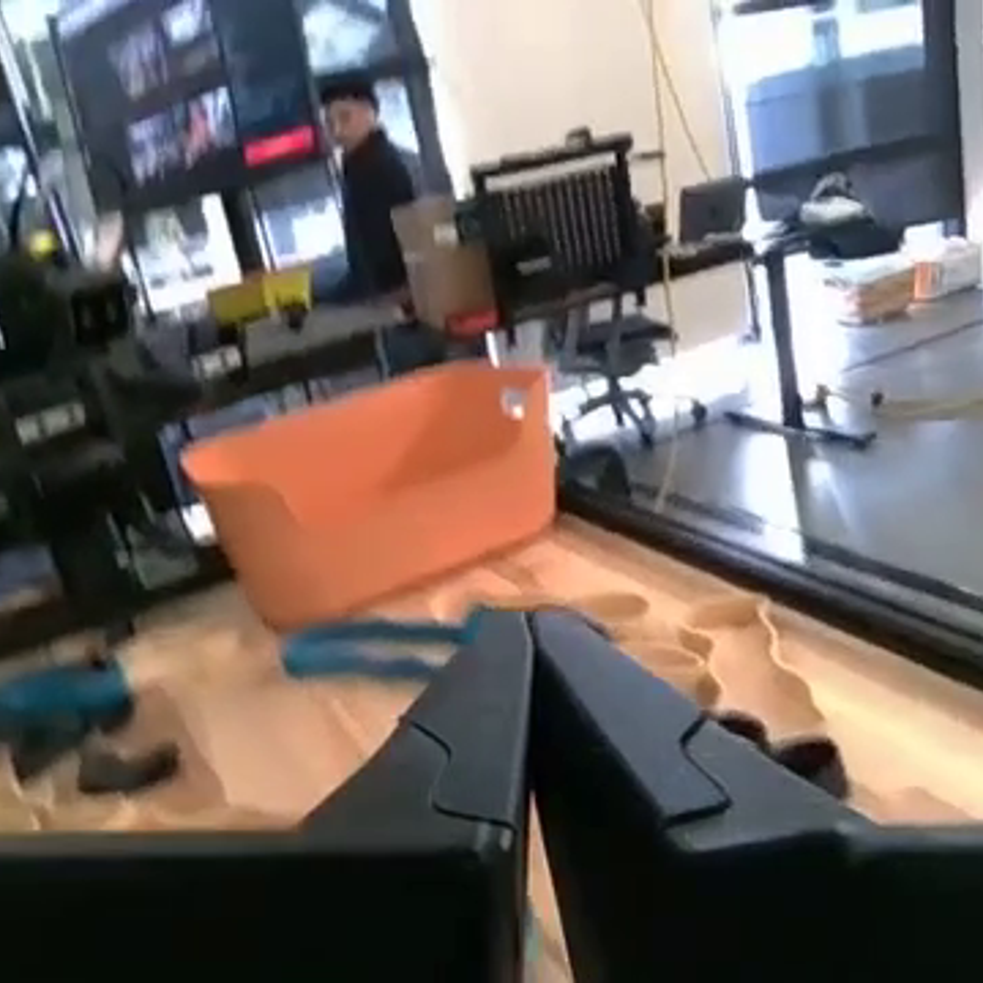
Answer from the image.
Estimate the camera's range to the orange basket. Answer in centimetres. roughly 63.4 centimeters
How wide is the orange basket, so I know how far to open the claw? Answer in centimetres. roughly 24.9 centimeters
